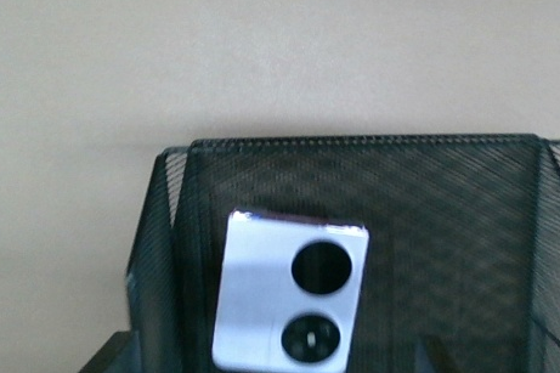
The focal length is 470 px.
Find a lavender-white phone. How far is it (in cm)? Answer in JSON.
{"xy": [288, 295], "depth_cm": 24.6}
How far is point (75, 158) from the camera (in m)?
0.314
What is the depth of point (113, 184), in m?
0.317
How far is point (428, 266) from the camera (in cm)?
33.5
